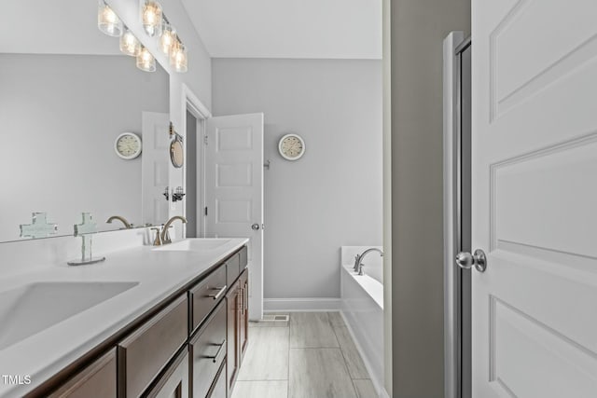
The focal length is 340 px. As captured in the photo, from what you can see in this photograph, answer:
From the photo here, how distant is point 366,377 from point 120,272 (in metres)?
1.75

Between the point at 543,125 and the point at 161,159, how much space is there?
2036mm

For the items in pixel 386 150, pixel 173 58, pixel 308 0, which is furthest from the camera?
pixel 308 0

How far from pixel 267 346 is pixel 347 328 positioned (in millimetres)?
807

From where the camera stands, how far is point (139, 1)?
204 centimetres

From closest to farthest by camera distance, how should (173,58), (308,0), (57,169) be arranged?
(57,169), (173,58), (308,0)

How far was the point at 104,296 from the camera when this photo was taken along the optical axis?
0.95 meters

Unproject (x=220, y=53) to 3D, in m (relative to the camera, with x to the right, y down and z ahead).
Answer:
(-0.82, -1.54, 3.60)

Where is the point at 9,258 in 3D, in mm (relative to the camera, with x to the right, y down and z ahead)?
(-905, 187, 1065)

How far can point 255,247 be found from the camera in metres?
3.34

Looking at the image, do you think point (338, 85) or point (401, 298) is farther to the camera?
point (338, 85)

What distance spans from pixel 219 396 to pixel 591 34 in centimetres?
179

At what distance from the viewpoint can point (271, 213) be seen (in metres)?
3.71

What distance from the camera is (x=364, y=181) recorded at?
12.2 ft

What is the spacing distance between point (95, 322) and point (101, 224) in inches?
42.9

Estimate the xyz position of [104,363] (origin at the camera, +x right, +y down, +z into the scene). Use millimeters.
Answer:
(-346, 292, 604)

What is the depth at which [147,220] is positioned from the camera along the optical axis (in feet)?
6.75

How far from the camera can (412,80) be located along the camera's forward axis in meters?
1.75

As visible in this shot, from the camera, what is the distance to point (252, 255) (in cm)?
334

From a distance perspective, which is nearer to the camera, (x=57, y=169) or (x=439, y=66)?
(x=57, y=169)

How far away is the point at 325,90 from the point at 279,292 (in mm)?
2255

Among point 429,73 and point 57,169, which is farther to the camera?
point 429,73

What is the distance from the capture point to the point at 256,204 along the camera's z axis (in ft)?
11.0
